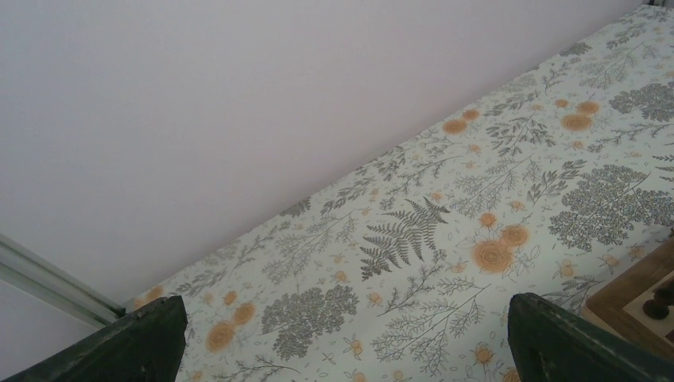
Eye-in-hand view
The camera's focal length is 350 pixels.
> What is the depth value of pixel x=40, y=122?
15.4 inches
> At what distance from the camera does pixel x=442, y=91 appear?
24.0 inches
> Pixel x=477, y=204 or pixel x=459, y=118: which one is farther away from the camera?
Pixel x=459, y=118
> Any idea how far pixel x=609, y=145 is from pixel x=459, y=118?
8.7 inches
